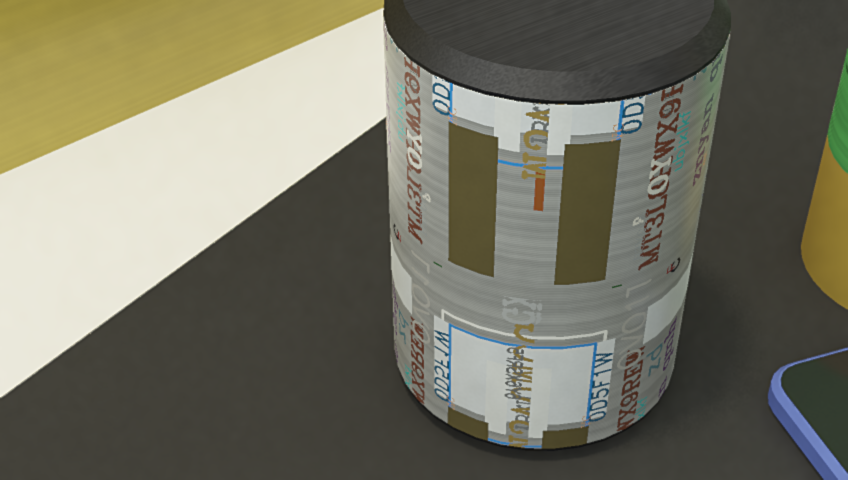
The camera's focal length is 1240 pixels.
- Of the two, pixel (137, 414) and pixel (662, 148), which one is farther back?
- pixel (137, 414)
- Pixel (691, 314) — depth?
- 34.6cm
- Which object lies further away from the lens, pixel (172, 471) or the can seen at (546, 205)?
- pixel (172, 471)
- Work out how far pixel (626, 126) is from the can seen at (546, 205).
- 2.4cm
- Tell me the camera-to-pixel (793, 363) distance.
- 32.0cm
